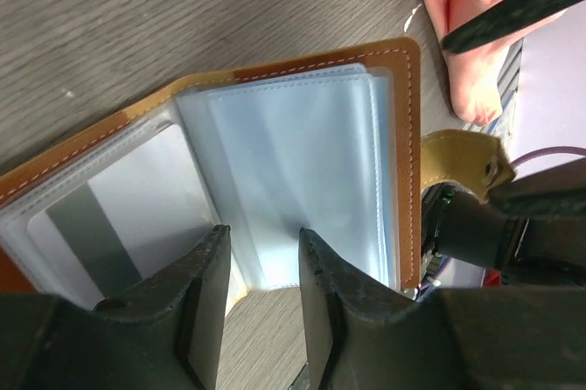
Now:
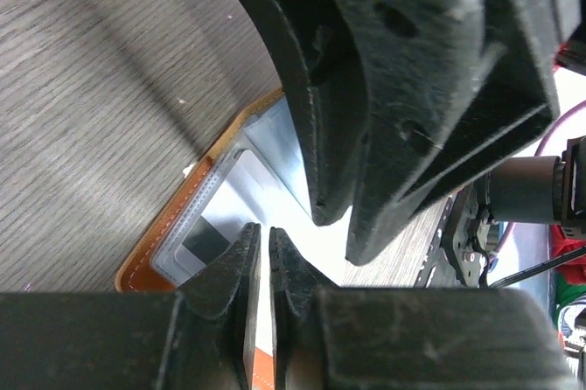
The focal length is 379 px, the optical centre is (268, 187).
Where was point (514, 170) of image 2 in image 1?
[468, 211]
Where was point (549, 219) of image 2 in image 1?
[489, 264]
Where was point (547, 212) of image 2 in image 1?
[490, 256]
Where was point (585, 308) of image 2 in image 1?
hidden
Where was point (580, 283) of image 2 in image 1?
hidden
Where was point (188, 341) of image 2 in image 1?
on the gripper
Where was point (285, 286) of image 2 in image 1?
on the gripper
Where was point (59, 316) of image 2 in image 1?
on the gripper
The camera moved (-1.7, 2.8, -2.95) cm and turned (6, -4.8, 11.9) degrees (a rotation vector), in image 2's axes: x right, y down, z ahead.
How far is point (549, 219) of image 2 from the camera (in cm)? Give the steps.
Match in image 1: (489, 264)
Lens distortion: small
Without the rotation = (489, 264) rotated by (-6, 4.8, -11.9) degrees = (556, 257)
Disparity in y = 257 − 219 = 38 px
Pixels from centre = 257 − 187 = 70 px
Depth = (focal length × move down − pixels from centre × move ahead) ÷ disparity = (379 × 2.8 − 70 × (-2.95)) ÷ 38 = (1061.2 − (-206.5)) ÷ 38 = 1267.7 ÷ 38 = 33.4 cm
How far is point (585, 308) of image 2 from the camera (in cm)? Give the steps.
Match in image 1: hidden, so can't triangulate
Estimated depth ≈ 66.4 cm
